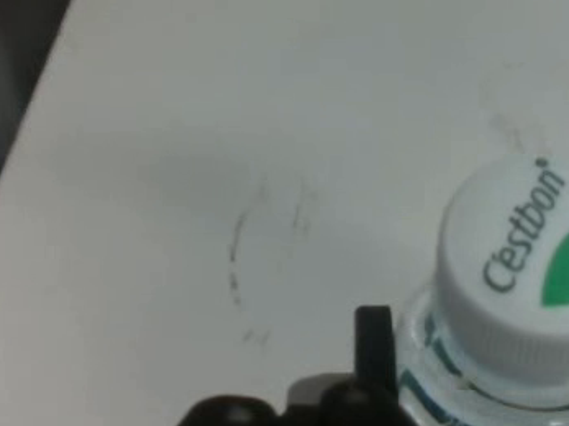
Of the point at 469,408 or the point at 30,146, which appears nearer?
the point at 469,408

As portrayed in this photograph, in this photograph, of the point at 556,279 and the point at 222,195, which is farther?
the point at 222,195

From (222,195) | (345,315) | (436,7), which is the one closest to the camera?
(345,315)

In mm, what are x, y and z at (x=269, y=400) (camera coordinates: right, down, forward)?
(-5, 65, 348)

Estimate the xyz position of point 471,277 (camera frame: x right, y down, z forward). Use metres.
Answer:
(0.027, 0.009, 0.143)

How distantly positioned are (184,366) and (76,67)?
156 millimetres

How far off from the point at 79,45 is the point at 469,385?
1.105 feet

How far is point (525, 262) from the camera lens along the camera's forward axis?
14.3cm

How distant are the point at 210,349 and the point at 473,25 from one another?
183mm

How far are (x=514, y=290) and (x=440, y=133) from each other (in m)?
0.264

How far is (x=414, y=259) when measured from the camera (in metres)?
0.370

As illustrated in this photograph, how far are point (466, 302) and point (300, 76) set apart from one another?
0.292 meters

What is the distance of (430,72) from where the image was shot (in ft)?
1.366

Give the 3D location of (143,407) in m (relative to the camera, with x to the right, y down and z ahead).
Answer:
(-0.049, 0.068, 0.354)

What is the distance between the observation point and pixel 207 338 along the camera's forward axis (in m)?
0.365

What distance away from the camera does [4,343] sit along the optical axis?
1.233ft

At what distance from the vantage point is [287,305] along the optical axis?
0.367 m

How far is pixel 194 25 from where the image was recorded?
17.68 inches

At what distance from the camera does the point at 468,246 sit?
5.76 inches

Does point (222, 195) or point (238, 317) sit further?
point (222, 195)

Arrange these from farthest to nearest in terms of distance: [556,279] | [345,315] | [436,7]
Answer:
[436,7] > [345,315] > [556,279]

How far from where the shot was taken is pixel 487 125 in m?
0.398

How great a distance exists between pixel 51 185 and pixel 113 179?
2.5cm
